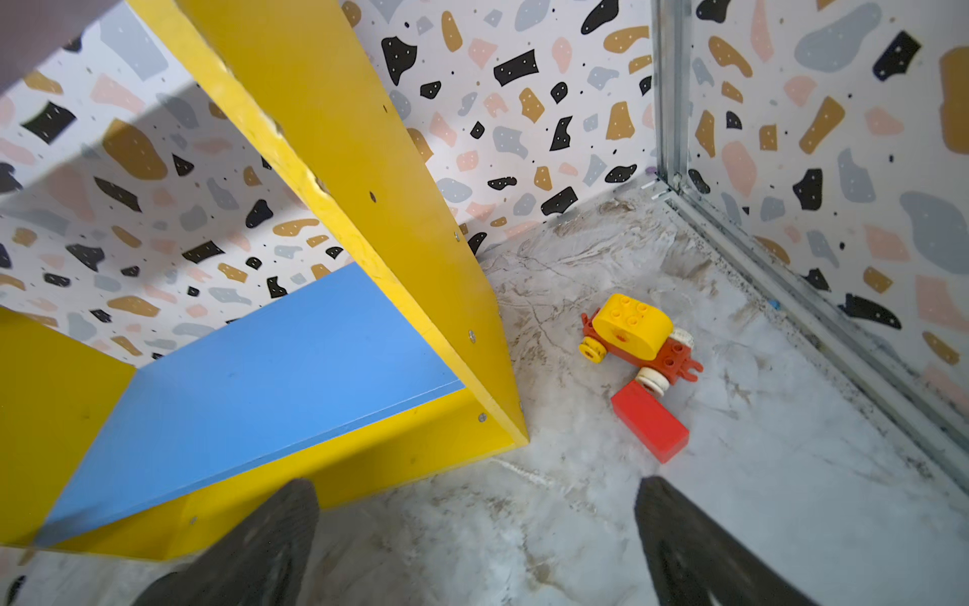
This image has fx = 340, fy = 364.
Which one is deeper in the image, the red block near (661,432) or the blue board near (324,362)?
the blue board
